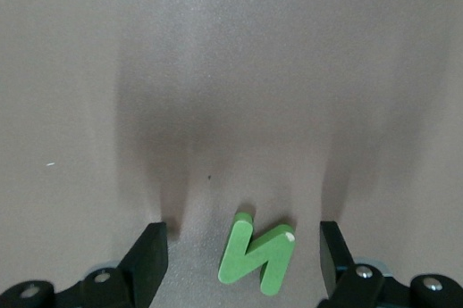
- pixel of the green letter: x=258, y=253
